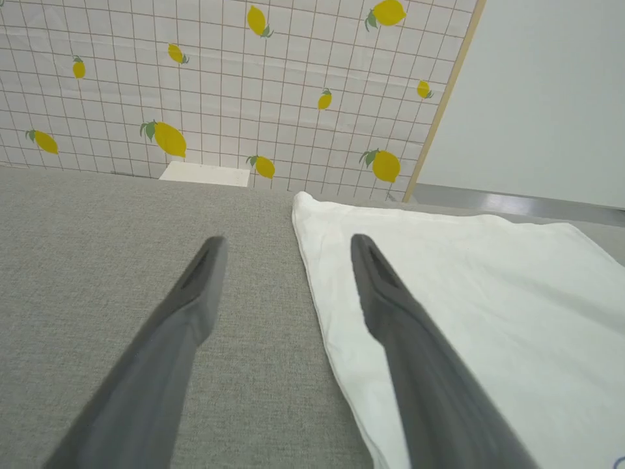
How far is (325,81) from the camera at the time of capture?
0.760 m

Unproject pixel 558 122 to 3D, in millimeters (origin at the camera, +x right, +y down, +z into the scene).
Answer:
(783, -359, 1060)

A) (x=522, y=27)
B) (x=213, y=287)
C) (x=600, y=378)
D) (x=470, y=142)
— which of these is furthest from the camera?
(x=470, y=142)

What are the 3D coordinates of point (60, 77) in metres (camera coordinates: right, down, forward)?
(-0.616, -0.386, 0.688)

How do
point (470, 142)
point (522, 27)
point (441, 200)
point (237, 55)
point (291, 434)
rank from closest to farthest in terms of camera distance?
point (291, 434) → point (237, 55) → point (522, 27) → point (470, 142) → point (441, 200)

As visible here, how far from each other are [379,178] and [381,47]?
34.2cm

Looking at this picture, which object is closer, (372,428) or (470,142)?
(372,428)

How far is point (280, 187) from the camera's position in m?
0.920

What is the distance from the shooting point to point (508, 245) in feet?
1.174

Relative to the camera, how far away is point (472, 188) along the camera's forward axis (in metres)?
1.183

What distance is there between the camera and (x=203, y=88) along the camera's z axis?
0.740m

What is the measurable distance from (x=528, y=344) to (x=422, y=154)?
2.417ft

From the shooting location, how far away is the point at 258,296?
0.236 m

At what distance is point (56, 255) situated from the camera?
0.232m

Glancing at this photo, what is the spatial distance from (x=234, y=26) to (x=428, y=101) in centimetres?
50.2

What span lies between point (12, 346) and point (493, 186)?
1329 millimetres

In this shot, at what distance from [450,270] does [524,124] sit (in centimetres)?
100.3

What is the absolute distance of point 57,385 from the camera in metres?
0.161

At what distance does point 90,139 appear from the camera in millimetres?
791

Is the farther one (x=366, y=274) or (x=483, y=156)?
(x=483, y=156)

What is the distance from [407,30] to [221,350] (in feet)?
2.589

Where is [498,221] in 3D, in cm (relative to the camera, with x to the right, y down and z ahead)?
(22.0, -1.6, 40.0)

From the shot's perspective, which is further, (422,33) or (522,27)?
(522,27)
